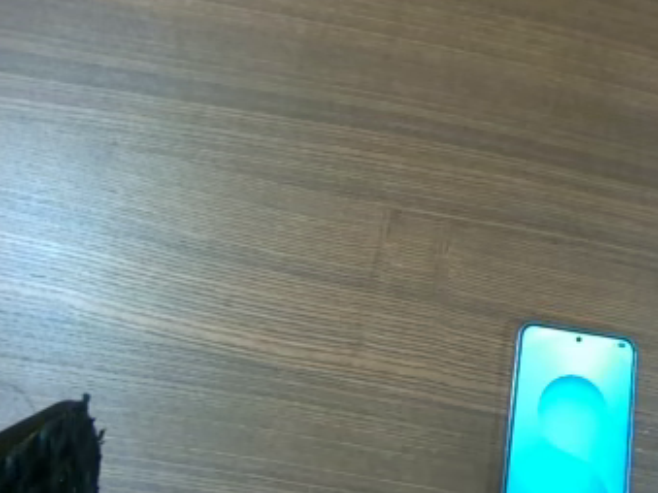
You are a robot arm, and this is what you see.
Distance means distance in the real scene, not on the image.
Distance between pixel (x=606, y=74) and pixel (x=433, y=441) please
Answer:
26 centimeters
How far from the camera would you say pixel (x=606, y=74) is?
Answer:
39 centimeters
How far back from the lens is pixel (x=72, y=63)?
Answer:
39 centimeters
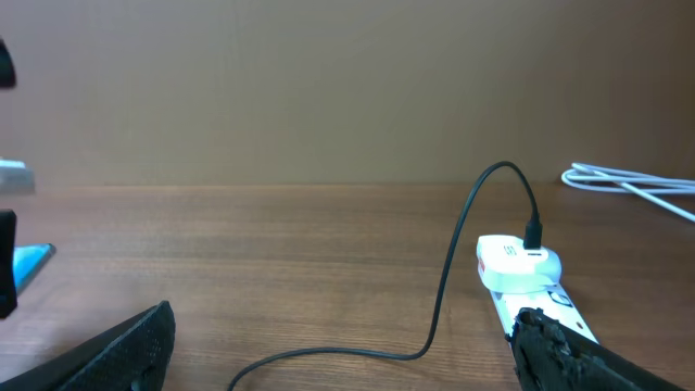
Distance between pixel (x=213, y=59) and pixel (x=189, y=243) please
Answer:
30 centimeters
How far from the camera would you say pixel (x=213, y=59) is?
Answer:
57 centimeters
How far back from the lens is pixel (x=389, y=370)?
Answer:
29 centimeters
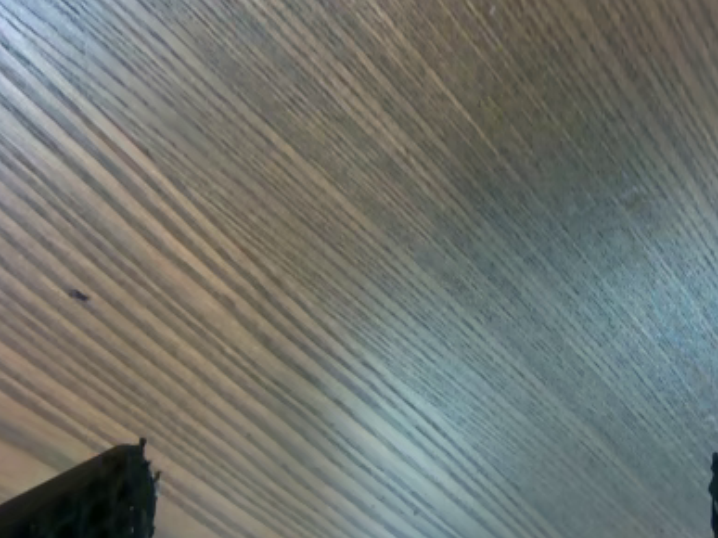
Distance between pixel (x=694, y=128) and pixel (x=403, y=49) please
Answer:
7 centimeters
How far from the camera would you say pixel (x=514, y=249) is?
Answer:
15 centimeters
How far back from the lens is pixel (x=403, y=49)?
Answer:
12 centimeters
